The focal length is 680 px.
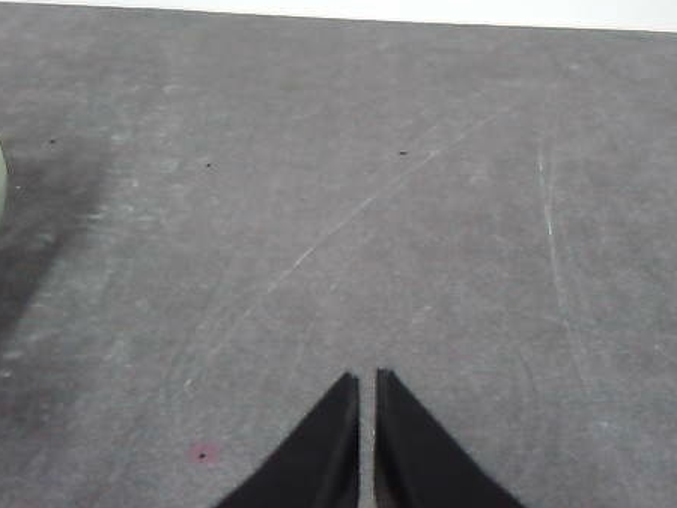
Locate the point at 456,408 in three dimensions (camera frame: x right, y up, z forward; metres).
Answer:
(0.048, -0.062, 0.274)

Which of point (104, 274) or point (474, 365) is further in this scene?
point (104, 274)

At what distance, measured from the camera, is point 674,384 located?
29.0 cm

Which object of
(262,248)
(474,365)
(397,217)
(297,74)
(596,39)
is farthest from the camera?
(596,39)

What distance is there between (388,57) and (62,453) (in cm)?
45.7

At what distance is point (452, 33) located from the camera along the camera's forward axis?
2.214ft

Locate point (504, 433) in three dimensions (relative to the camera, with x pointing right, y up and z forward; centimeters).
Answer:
(6.5, -7.0, 26.4)

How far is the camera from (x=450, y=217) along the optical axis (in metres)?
0.39

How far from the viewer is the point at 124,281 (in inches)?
12.93

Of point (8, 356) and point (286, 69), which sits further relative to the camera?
point (286, 69)

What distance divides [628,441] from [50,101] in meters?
0.43

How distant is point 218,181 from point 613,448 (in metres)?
0.26

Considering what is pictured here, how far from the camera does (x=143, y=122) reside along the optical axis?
470mm

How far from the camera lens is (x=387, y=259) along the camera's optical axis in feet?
1.16

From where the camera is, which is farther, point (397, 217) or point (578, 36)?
point (578, 36)

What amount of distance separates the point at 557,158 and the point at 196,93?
269 mm

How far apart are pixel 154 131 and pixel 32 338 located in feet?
0.67

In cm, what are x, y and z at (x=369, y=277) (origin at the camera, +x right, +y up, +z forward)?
(1.6, -1.2, 34.1)

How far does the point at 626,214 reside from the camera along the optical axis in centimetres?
40.3

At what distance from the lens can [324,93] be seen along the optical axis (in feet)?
1.74

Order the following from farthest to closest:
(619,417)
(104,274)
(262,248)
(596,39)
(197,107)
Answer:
(596,39) → (197,107) → (262,248) → (104,274) → (619,417)

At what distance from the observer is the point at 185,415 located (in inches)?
10.43

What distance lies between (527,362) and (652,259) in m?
0.12
